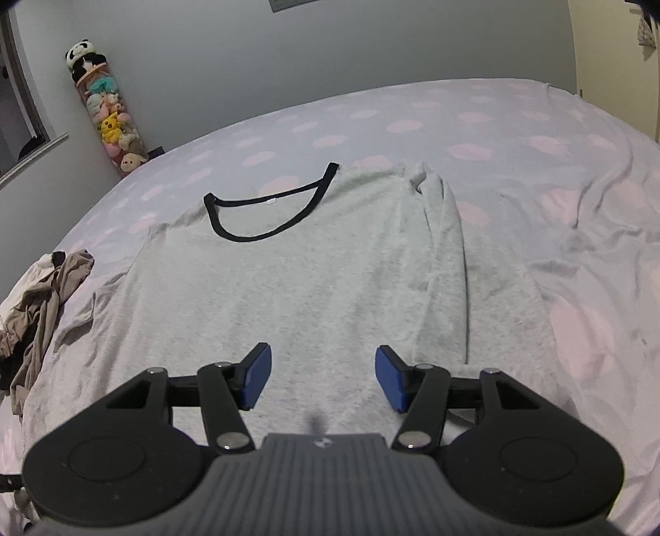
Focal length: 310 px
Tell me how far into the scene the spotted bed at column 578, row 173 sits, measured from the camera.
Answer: Estimated at 295 mm.
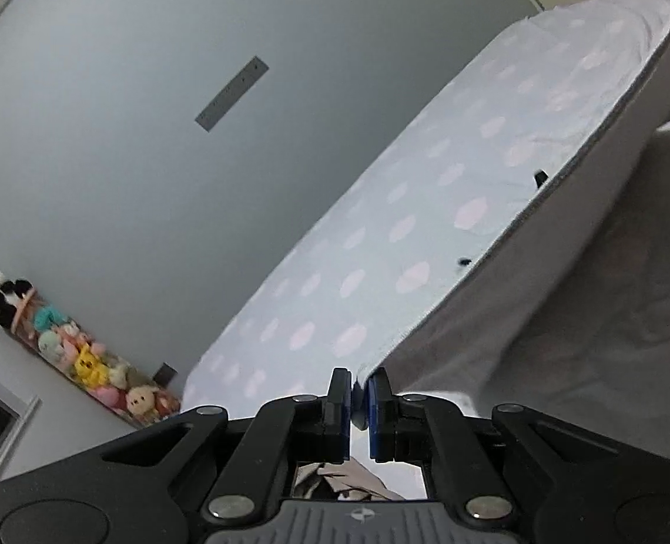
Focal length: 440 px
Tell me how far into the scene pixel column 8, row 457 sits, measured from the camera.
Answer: Estimated at 1229 mm.
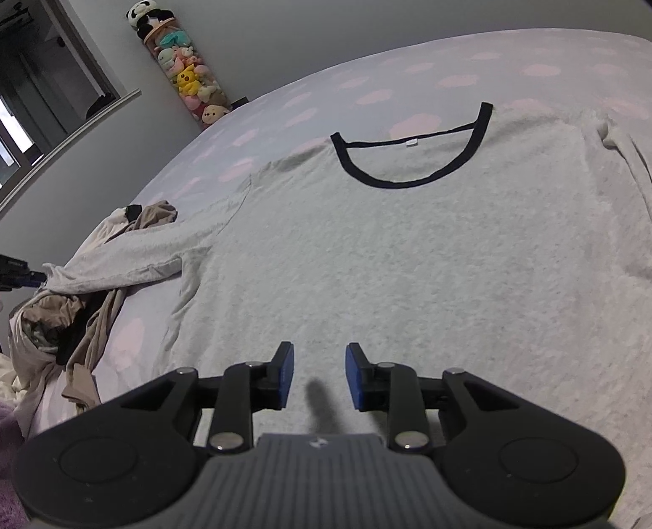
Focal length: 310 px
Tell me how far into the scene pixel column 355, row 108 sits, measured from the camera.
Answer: Estimated at 469 mm.
